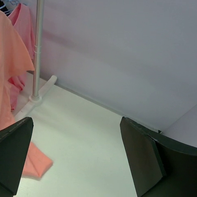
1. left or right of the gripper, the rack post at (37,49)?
Left
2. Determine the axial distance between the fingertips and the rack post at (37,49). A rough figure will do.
~15 in
